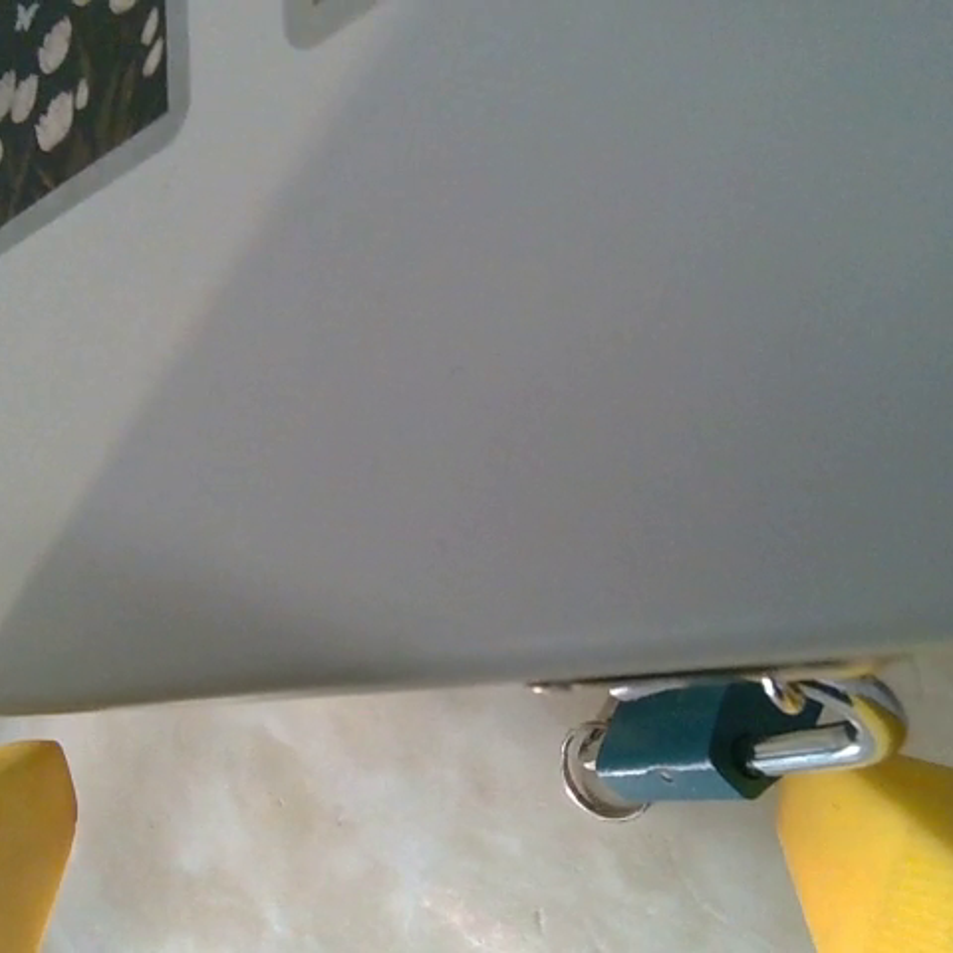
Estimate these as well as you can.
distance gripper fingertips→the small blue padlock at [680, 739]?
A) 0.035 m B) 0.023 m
A)
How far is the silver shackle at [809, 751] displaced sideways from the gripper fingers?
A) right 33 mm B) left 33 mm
A)
